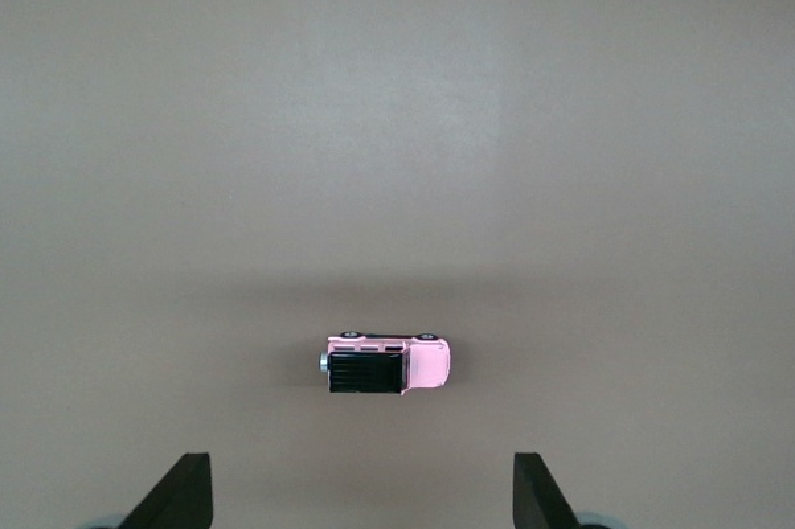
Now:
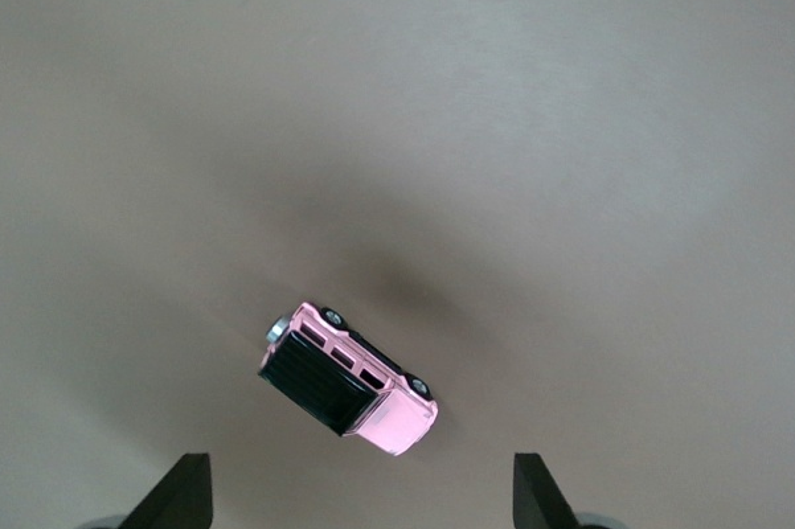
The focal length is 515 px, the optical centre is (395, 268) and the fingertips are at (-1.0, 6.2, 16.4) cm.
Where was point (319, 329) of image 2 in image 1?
[346, 344]
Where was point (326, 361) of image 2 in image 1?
[361, 356]
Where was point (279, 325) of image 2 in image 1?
[323, 358]
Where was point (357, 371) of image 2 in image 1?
[382, 349]
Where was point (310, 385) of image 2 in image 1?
[362, 375]
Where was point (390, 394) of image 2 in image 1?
[411, 350]
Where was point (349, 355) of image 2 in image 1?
[372, 345]
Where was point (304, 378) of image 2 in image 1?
[357, 374]
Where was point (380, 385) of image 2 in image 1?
[400, 348]
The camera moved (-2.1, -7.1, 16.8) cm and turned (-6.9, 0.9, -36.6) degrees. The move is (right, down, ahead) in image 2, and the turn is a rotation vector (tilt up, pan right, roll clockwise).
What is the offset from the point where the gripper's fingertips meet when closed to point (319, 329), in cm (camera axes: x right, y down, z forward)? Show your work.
Match in image 1: (346, 344)
Lens distortion: small
Without the rotation = (346, 344) rotated by (6.9, -0.9, 36.6) degrees = (322, 239)
Disparity in y = 239 - 329 = -90 px
Pixels from centre = 239 - 268 = -29 px
Depth = (focal length * move down - pixels from centre * move ahead) / disparity = (515 * (-7.1) - (-29) * 16.8) / (-90) = (-3656.5 - (-487.2)) / (-90) = -3169.3 / (-90) = 35.2 cm
Right of the camera = (x - centre x) * depth / focal length = (319 - 395) * 35.2 / 515 = -5.2 cm
Down from the camera = (y - centre y) * depth / focal length = (329 - 268) * 35.2 / 515 = 4.2 cm
Offset = (right, down, depth) - fingertips = (-5.2, 4.2, 35.2) - (-1.0, 6.2, 16.4) = (-4.2, -2.0, 18.8) cm
Is that point where the fingertips would close? no
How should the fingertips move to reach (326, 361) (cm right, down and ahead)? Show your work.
Match in image 1: (361, 356)
Lens distortion: small
Without the rotation = (361, 356) rotated by (6.9, -0.9, 36.6) degrees = (327, 258)
Disparity in y = 258 - 361 = -103 px
Pixels from centre = 258 - 268 = -10 px
Depth = (focal length * move down - pixels from centre * move ahead) / disparity = (515 * (-7.1) - (-10) * 16.8) / (-103) = (-3656.5 - (-168)) / (-103) = -3488.5 / (-103) = 33.9 cm
Right of the camera = (x - centre x) * depth / focal length = (326 - 395) * 33.9 / 515 = -4.5 cm
Down from the camera = (y - centre y) * depth / focal length = (361 - 268) * 33.9 / 515 = 6.1 cm
Offset = (right, down, depth) - fingertips = (-4.5, 6.1, 33.9) - (-1.0, 6.2, 16.4) = (-3.5, -0.1, 17.5) cm
Is that point where the fingertips would close? no
